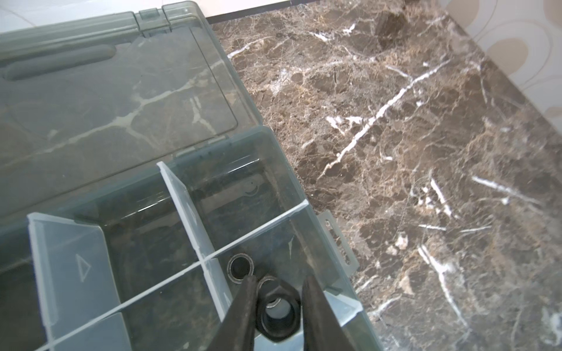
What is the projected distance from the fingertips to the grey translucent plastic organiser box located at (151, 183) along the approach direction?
6 cm
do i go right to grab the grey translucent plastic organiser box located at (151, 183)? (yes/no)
no
